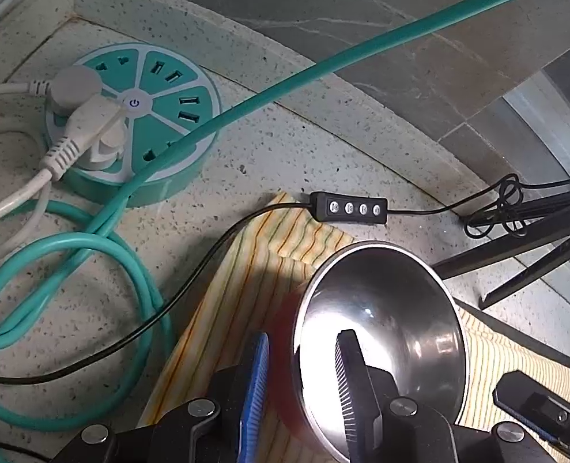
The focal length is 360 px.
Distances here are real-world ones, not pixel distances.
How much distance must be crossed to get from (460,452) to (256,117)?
0.859ft

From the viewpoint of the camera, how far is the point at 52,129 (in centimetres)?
16.8

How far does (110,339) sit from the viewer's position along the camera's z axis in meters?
0.174

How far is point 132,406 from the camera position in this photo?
0.538ft

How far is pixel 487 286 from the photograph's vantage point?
0.336 m

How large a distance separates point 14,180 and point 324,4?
237 millimetres

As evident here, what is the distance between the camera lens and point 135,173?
18.3 cm

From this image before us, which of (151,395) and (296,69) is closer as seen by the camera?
(151,395)

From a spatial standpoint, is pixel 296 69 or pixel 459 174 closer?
pixel 296 69

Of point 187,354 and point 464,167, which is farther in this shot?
point 464,167

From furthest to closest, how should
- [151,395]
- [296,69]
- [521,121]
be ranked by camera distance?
[521,121] → [296,69] → [151,395]

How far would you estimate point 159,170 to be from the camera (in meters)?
0.190

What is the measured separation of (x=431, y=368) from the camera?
0.566ft

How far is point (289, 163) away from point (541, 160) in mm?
311

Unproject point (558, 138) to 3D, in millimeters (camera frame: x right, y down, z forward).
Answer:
(354, -127, 350)

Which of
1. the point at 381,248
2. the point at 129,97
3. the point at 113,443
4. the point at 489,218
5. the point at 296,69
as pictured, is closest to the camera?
the point at 113,443

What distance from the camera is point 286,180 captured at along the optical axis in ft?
0.868

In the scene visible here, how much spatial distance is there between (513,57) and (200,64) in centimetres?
24.3

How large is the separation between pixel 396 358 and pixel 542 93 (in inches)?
14.34

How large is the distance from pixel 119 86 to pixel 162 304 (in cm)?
13.9

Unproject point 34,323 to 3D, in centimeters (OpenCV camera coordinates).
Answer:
(-13.3, 4.6, 14.8)

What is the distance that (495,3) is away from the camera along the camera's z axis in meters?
0.086

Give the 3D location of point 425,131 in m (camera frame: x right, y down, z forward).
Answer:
(0.121, -0.089, 0.284)
